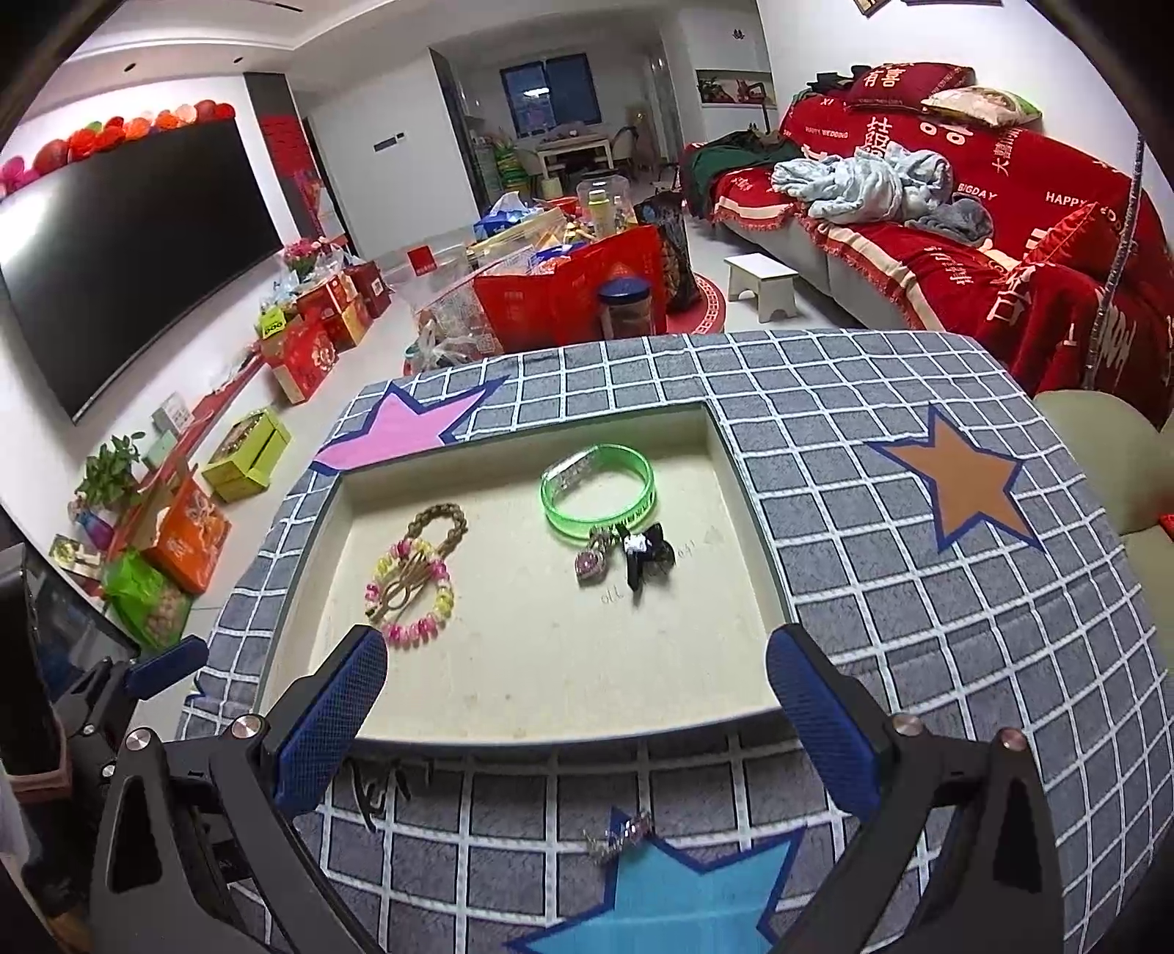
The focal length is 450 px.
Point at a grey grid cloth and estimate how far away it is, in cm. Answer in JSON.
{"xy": [894, 617], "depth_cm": 19.6}
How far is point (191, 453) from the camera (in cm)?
128.0
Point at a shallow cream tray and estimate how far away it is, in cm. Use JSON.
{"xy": [540, 657], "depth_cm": 22.8}
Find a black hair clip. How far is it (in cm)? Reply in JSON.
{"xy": [646, 548], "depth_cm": 24.3}
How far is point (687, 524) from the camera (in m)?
0.270
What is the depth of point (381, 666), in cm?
10.3
